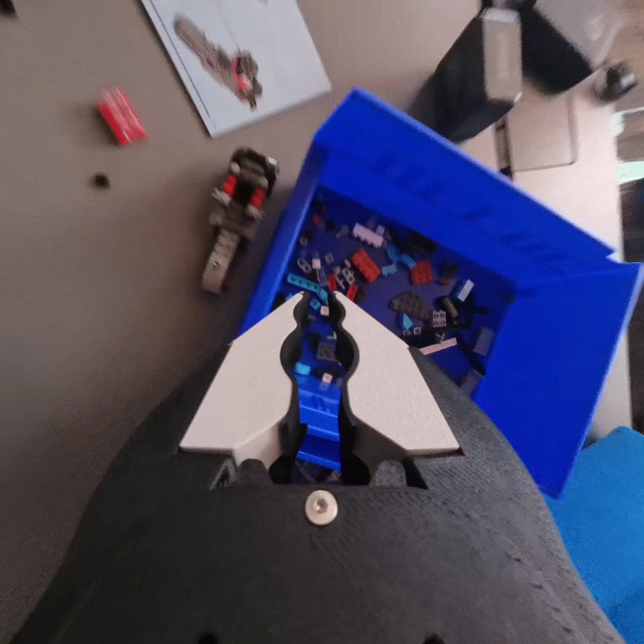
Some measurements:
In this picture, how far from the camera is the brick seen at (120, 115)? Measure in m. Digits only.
0.215
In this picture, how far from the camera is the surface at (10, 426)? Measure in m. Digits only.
0.226
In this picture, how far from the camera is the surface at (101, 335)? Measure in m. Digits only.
0.235
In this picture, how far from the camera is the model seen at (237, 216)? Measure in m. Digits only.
0.233
